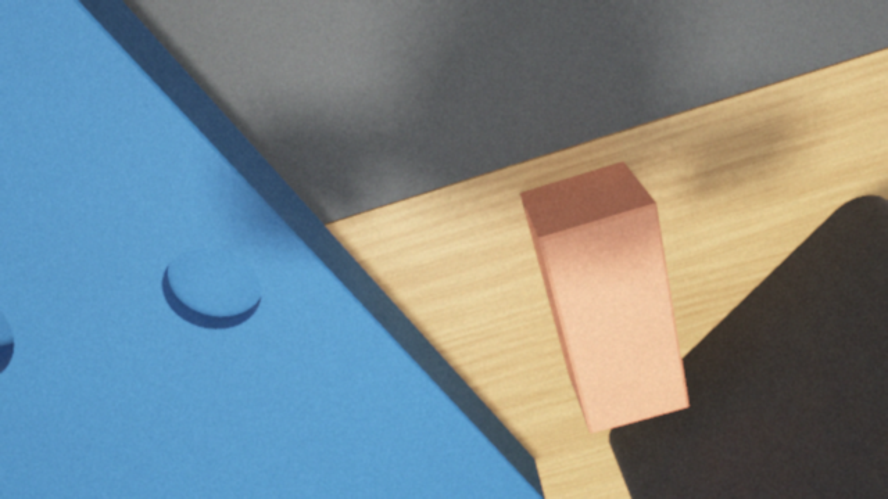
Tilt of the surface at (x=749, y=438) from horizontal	90°
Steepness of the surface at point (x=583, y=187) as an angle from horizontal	90°
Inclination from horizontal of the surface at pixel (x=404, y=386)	0°
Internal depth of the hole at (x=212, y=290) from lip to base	0.5 cm
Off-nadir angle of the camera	30°
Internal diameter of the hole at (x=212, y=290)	2.2 cm
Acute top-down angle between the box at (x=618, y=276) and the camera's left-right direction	73°
